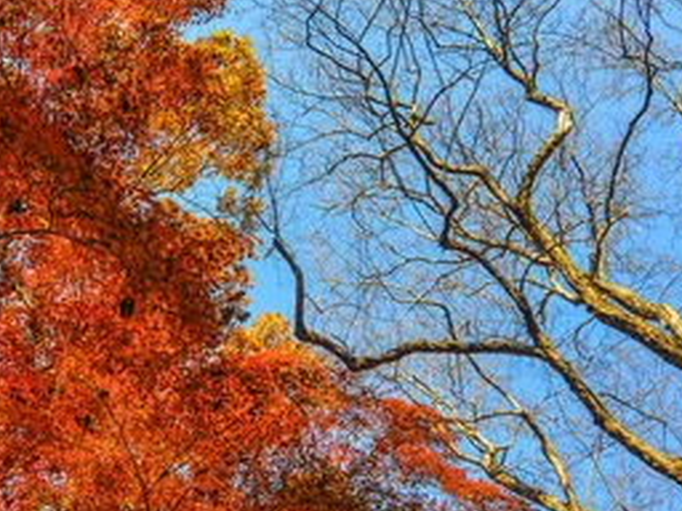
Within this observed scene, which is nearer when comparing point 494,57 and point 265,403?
point 494,57

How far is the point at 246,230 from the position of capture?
29.6 ft

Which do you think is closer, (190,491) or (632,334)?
(632,334)

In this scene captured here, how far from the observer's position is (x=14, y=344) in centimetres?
740

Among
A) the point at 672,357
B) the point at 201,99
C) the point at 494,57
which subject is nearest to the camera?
the point at 672,357

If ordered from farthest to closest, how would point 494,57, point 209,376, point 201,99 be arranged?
point 201,99
point 209,376
point 494,57

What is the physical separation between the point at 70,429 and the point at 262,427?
194 cm

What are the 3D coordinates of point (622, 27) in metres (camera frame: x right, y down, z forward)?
(2.21, -1.79, 6.46)

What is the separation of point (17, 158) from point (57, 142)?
42 cm

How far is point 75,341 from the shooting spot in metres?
7.52

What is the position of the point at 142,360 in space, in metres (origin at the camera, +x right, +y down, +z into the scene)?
(-1.80, 0.96, 7.54)

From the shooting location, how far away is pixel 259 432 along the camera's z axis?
8.21 meters

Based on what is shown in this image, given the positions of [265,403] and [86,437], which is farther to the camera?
[265,403]

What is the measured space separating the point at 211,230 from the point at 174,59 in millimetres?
2174

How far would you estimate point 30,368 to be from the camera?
7.37m

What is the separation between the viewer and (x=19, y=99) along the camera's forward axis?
7375 mm

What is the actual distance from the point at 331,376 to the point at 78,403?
2703 millimetres

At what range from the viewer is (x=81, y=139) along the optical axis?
764 centimetres

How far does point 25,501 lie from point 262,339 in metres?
4.26

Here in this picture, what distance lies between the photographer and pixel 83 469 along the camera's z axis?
695 centimetres

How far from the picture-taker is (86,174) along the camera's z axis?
722 cm

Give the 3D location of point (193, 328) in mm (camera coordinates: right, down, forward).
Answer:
(-1402, 700, 7878)

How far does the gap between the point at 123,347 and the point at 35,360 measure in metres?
0.77
